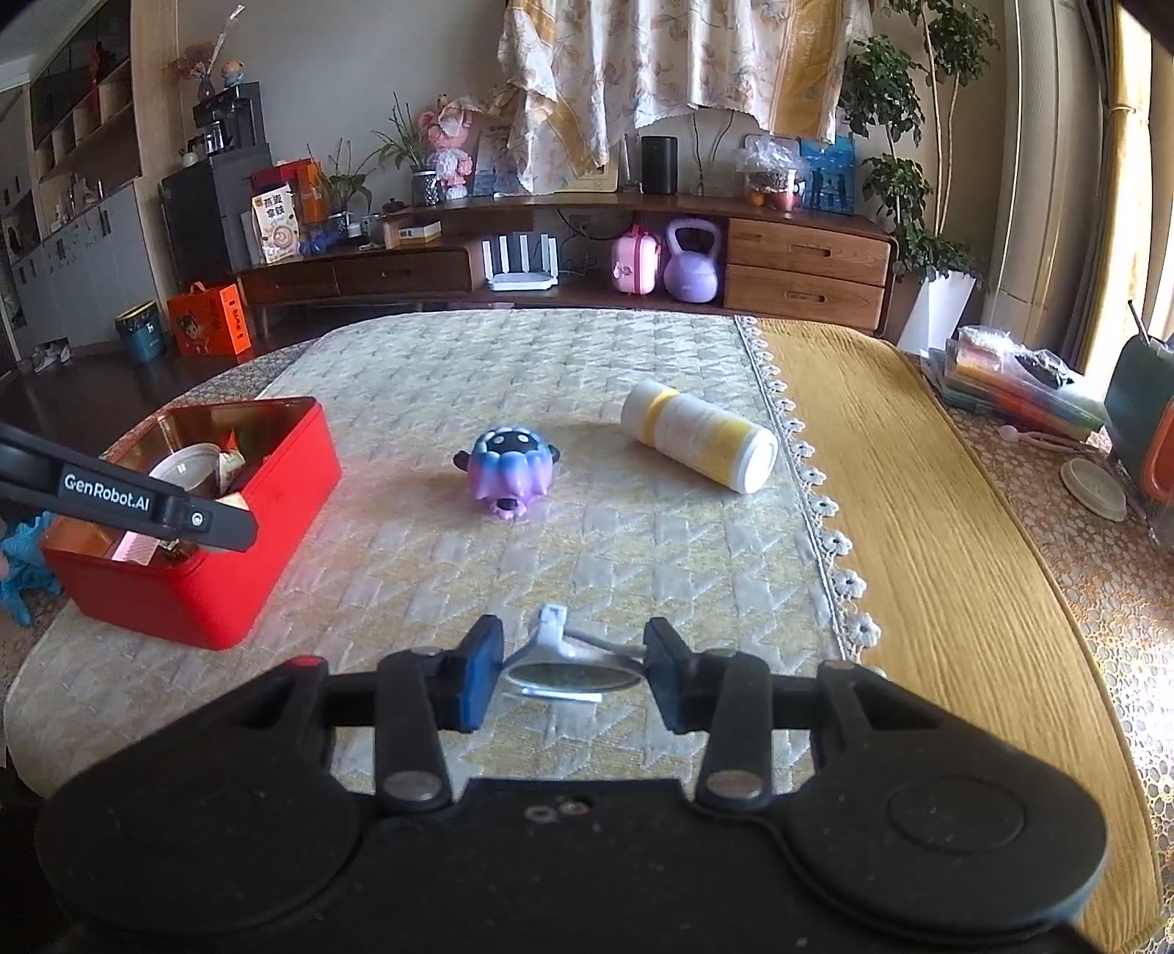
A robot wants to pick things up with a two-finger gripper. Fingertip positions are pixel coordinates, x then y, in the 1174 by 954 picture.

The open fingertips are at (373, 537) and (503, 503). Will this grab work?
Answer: No

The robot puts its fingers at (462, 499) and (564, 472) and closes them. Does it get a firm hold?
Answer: Yes

